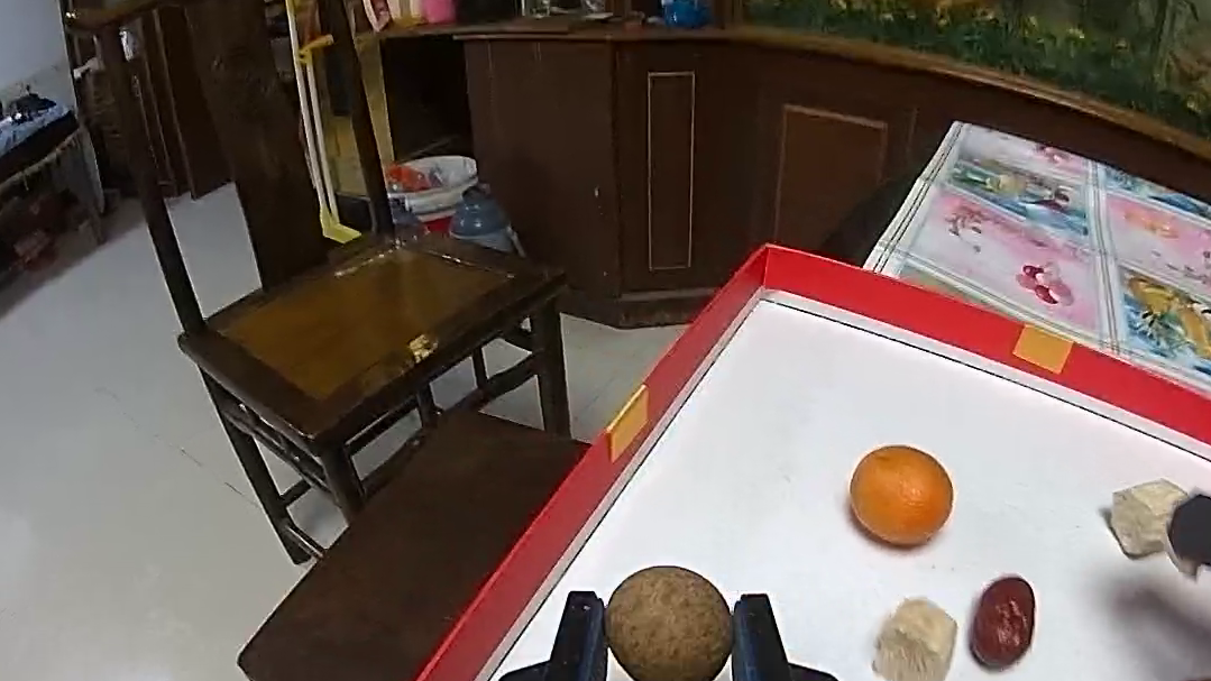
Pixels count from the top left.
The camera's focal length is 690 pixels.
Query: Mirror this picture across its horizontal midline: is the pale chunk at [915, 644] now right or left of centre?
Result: right
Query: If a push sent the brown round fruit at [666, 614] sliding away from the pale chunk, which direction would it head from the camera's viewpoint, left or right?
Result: left
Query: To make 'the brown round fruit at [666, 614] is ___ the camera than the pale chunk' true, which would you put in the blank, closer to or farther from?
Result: closer to
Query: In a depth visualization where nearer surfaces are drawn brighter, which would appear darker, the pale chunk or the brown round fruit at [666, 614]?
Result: the pale chunk
